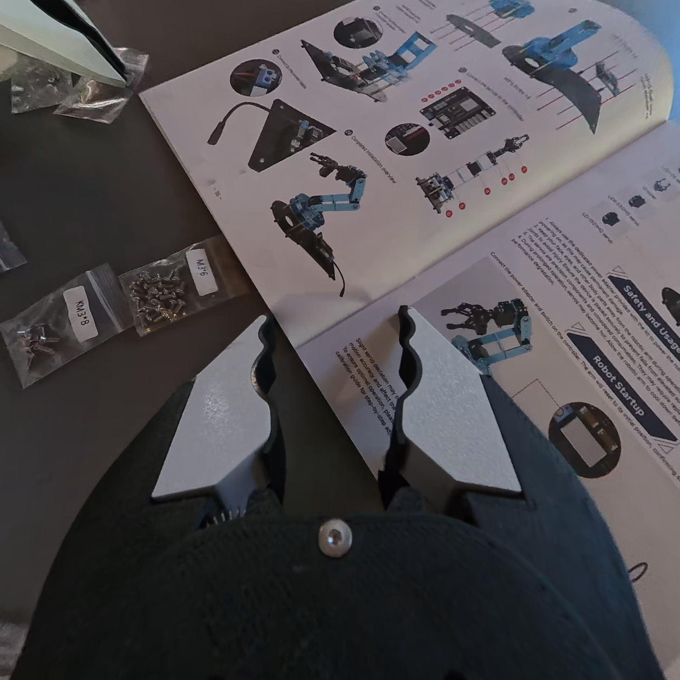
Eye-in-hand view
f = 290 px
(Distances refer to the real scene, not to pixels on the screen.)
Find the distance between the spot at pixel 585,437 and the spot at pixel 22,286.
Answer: 30.2 cm
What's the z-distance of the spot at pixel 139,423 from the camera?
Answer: 13.9 cm
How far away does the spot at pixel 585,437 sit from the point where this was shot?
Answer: 13.9 cm
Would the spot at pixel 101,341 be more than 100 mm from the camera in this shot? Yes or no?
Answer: yes
